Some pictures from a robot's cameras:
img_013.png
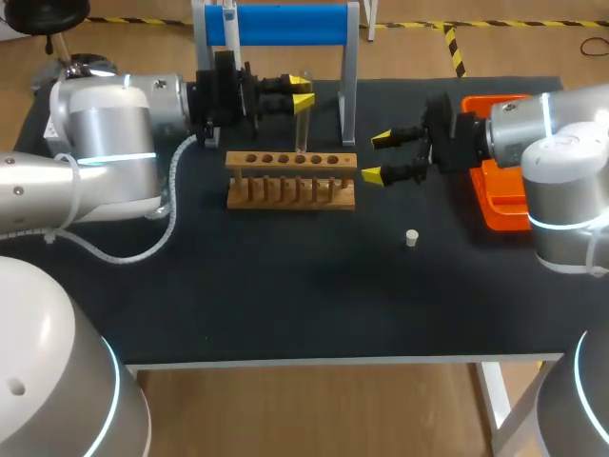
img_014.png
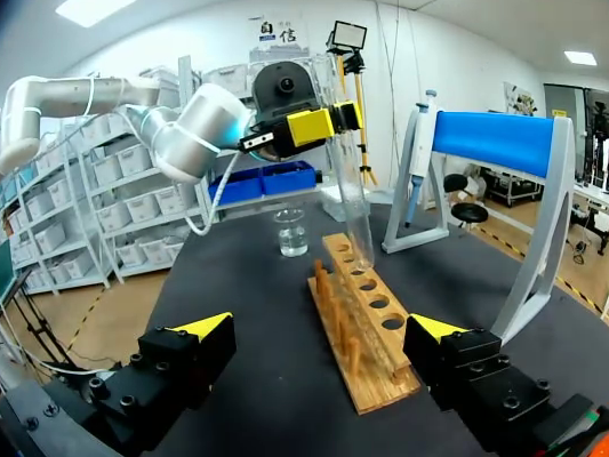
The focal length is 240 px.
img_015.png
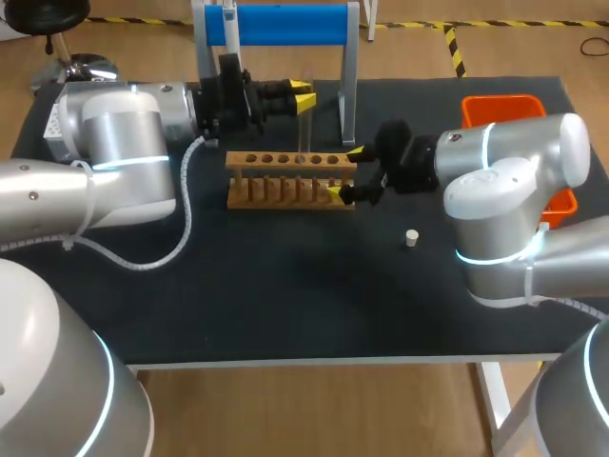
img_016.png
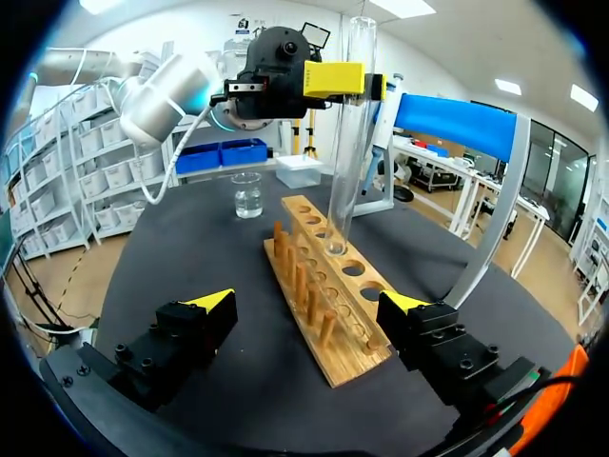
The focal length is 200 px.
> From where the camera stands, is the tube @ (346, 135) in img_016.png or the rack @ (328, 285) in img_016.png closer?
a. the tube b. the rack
a. the tube
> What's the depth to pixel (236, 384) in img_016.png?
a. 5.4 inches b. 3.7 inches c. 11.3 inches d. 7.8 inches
a. 5.4 inches
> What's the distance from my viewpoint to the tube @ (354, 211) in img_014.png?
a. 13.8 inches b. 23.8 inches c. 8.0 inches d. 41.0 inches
c. 8.0 inches
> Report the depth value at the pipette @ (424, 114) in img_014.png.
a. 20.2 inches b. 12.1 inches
b. 12.1 inches
